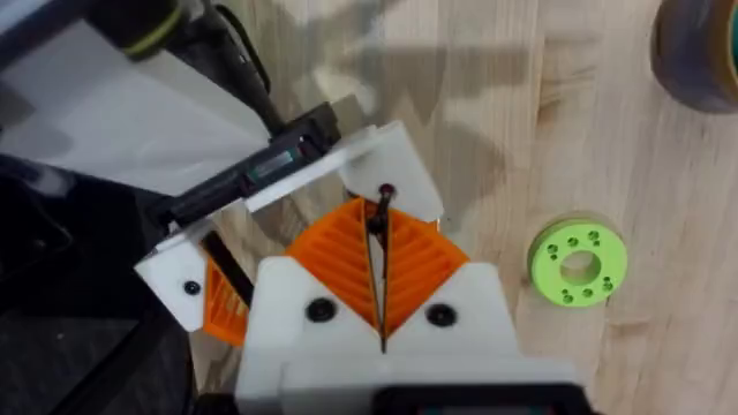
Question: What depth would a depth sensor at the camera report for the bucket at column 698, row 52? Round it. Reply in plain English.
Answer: The photo places the bucket at column 698, row 52 at a depth of 29 centimetres.

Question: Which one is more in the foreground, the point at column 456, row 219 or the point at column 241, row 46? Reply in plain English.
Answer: Looking at the point at column 456, row 219 and the point at column 241, row 46, what sits nearer the lens is the point at column 241, row 46.

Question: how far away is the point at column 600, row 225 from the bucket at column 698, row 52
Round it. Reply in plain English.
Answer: A string stretched from the bucket at column 698, row 52 to the point at column 600, row 225 would measure 16 centimetres.

